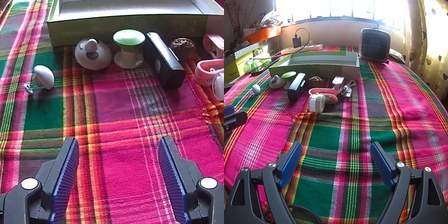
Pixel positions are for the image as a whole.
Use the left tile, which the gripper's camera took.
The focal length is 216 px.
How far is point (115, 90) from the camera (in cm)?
20.8
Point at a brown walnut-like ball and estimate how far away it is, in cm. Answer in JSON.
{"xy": [183, 45], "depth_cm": 22.4}
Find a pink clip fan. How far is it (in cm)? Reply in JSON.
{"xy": [213, 66], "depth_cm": 21.4}
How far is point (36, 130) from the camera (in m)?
0.175
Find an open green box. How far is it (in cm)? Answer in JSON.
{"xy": [136, 24], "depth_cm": 25.1}
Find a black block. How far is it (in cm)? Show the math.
Position in the image: (164, 66)
Edge pixels: (152, 67), (174, 54)
Size in pixels = √((174 − 152)² + (67 − 54)²) = 26 px
Real size ≈ 2.5 cm
Distance = focal length × real size ÷ size in pixels = 216 × 2.5 ÷ 26 = 20.8 cm
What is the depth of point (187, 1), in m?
0.361
